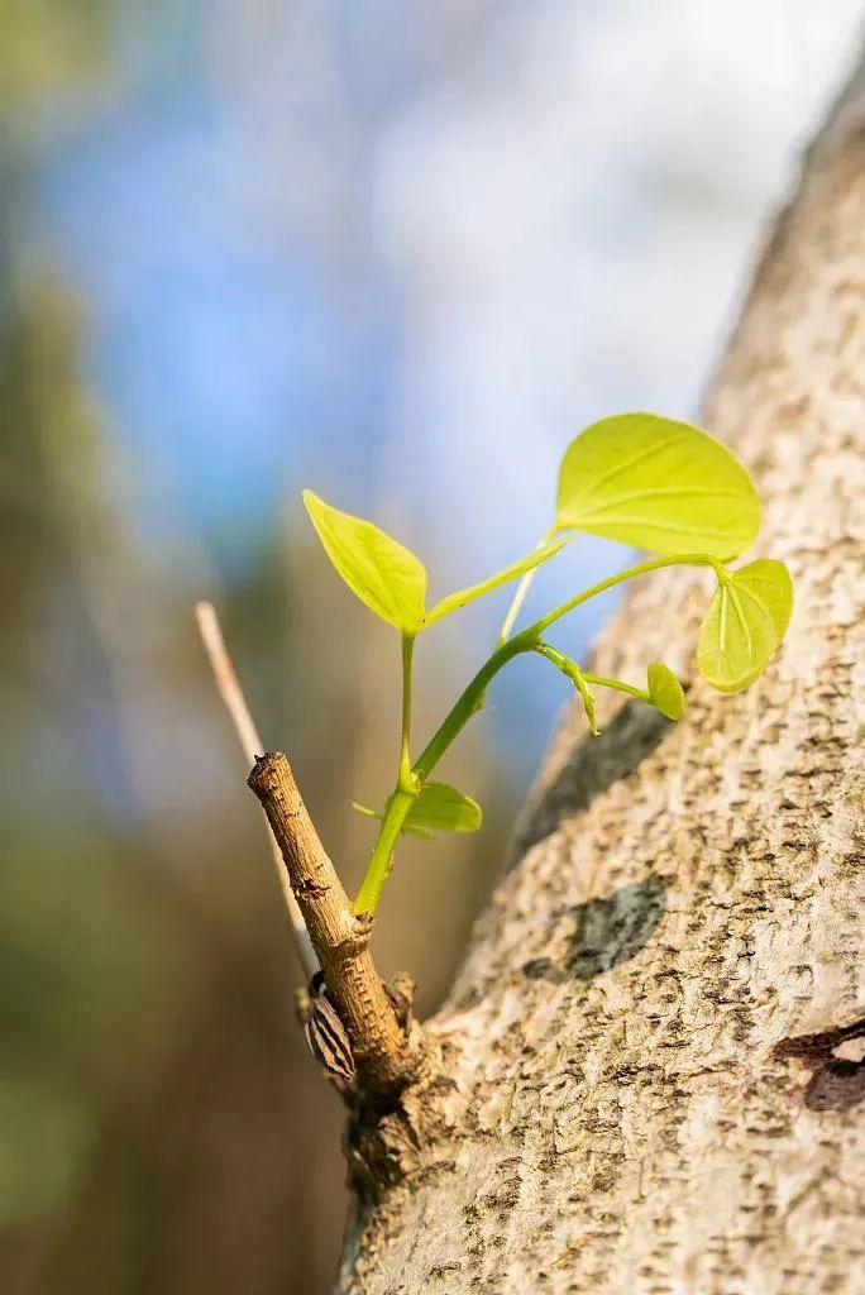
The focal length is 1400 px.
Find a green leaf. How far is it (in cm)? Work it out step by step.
Pixel: (658, 488)
Edge pixels: (562, 463), (759, 511)
Size in pixels = √((759 - 562)² + (511 - 463)²) = 203 px
Actual size ≈ 2.8 cm
Distance from the camera = focal length × actual size / size in pixels = 1400 × 2.8 / 203 = 19.3 cm
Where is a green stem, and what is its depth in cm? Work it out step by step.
Pixel: (474, 706)
Edge pixels: (355, 911), (687, 553)
Size in pixels = √((687 - 355)² + (911 - 553)²) = 488 px
Actual size ≈ 7.1 cm
Distance from the camera = focal length × actual size / size in pixels = 1400 × 7.1 / 488 = 20.4 cm
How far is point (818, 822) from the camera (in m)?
0.221
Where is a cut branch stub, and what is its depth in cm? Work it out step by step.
Pixel: (334, 935)
Edge pixels: (264, 756), (396, 1090)
Size in pixels = √((396 - 264)² + (1090 - 756)²) = 359 px
Actual size ≈ 5.1 cm
Distance from the camera = focal length × actual size / size in pixels = 1400 × 5.1 / 359 = 19.9 cm
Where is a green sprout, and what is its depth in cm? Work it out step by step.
Pixel: (606, 502)
Edge pixels: (358, 806), (750, 479)
Size in pixels = √((750 - 358)² + (806 - 479)²) = 510 px
Actual size ≈ 7.2 cm
Distance from the camera = focal length × actual size / size in pixels = 1400 × 7.2 / 510 = 19.8 cm
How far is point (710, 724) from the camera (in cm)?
26.2
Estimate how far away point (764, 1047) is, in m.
0.193
